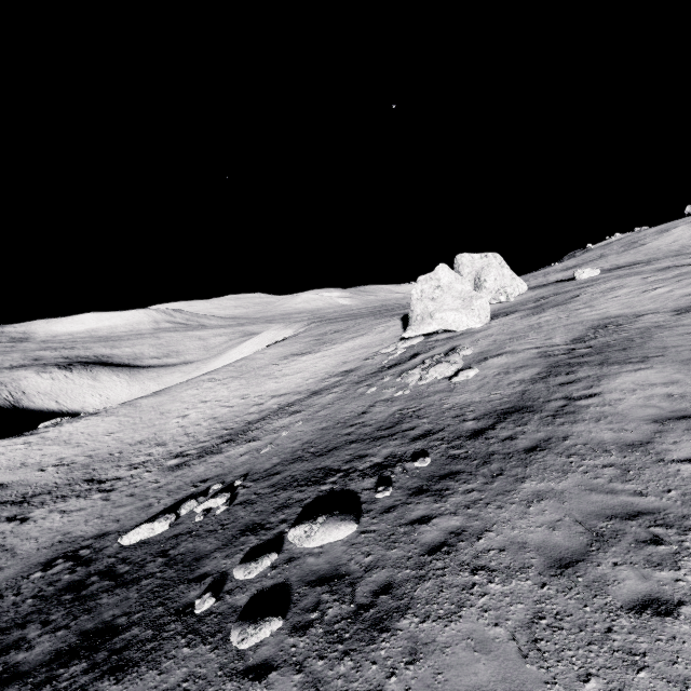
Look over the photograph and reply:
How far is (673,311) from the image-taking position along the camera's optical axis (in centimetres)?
1744

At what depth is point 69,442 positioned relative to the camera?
34.5 metres

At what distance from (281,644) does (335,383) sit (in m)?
22.1

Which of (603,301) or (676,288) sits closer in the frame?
(676,288)

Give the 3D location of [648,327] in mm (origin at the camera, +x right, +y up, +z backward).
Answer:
(14011, 824, -15984)

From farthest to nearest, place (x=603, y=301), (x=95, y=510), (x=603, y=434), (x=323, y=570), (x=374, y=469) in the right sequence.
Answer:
(x=603, y=301) > (x=95, y=510) > (x=374, y=469) > (x=603, y=434) > (x=323, y=570)

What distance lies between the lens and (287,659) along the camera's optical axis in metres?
5.68

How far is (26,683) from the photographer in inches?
293

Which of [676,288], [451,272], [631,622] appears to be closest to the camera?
[631,622]

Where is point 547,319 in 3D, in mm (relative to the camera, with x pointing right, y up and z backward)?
(13806, 1804, -23562)

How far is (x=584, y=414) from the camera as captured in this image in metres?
10.1

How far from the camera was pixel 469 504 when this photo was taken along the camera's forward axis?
26.1 ft

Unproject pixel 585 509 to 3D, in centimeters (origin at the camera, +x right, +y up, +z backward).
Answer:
(464, -316, -668)

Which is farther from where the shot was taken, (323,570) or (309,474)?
(309,474)

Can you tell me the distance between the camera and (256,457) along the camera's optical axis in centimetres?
1844

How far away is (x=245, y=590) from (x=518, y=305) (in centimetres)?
3184

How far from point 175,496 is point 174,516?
151 inches

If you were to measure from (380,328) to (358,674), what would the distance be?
1608 inches

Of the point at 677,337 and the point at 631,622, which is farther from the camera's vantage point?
the point at 677,337

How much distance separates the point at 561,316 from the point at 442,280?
10.8 m

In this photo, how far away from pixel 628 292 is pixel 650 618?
2543cm

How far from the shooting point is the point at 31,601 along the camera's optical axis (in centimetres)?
1128

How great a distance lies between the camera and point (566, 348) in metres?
16.5
